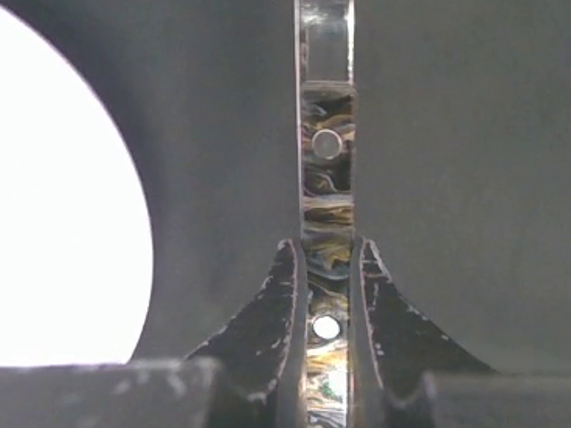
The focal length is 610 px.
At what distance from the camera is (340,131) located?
12.7 cm

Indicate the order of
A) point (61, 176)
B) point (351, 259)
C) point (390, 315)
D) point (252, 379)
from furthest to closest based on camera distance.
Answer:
point (61, 176) > point (351, 259) > point (390, 315) > point (252, 379)

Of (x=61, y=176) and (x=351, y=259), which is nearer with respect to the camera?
(x=351, y=259)

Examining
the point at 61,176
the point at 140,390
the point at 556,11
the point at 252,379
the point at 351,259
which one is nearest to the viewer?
the point at 140,390

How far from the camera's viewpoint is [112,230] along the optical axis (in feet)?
0.757

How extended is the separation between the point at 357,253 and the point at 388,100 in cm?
11.1

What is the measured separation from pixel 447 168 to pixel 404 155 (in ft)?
0.059

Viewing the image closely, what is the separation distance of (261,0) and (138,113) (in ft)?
0.204

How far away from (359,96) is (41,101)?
114mm

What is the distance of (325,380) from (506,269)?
12.8cm

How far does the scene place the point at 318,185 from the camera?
0.131 m

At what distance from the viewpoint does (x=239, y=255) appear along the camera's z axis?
0.248 meters

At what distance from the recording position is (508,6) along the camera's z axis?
0.696 ft

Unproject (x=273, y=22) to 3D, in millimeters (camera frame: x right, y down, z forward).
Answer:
(-4, -70, 218)

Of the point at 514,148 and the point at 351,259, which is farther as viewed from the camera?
the point at 514,148

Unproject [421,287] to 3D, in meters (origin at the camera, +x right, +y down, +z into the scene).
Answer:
(0.057, 0.031, 0.250)

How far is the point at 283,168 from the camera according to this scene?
0.235m

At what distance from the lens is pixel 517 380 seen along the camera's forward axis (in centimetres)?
3.3

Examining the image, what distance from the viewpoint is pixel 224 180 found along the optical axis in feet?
0.781

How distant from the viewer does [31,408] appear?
34mm

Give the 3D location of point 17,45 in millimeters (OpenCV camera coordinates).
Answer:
(-88, -56, 205)

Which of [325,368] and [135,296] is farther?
[135,296]

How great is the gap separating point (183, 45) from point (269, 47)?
0.031 m
